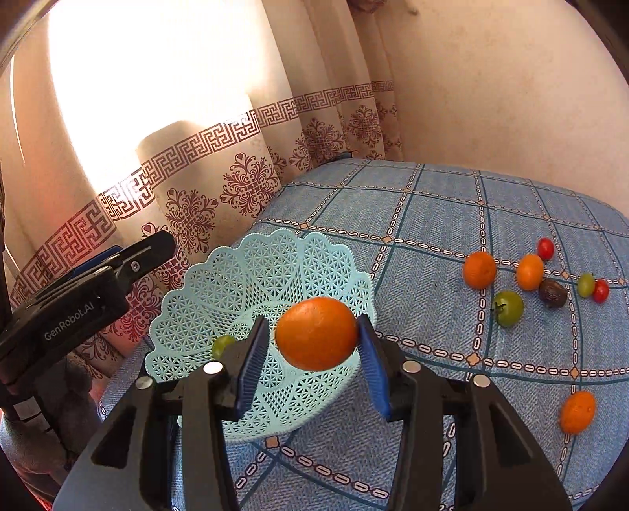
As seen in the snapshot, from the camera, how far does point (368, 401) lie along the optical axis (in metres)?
0.164

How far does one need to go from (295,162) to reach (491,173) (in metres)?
0.433

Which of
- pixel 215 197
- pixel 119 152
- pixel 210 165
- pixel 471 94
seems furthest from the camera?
pixel 471 94

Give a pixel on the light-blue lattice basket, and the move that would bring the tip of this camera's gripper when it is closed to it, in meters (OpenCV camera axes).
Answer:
[252,275], offset (-0.069, -0.018, 0.143)

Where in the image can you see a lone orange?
(577, 411)

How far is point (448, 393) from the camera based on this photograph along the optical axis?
0.062 meters

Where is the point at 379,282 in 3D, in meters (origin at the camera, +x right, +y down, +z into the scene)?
(0.072, 0.024, 0.250)

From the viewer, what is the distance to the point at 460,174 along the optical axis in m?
0.391

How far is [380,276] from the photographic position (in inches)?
10.06

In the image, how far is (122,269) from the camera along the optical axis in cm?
8.7

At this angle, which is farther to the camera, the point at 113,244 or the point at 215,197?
the point at 215,197

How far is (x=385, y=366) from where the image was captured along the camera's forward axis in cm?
7.5

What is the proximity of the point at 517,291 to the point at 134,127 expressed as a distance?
56.5 cm

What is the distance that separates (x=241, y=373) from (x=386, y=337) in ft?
0.523

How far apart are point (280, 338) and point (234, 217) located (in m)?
0.411

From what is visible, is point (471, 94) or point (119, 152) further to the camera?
point (471, 94)

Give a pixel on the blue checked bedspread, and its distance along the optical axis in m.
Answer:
(432, 219), 0.298 m

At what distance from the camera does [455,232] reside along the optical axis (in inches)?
10.74

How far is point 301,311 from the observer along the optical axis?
4.12 inches

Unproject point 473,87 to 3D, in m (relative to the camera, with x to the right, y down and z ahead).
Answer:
(0.640, -0.686, 0.616)
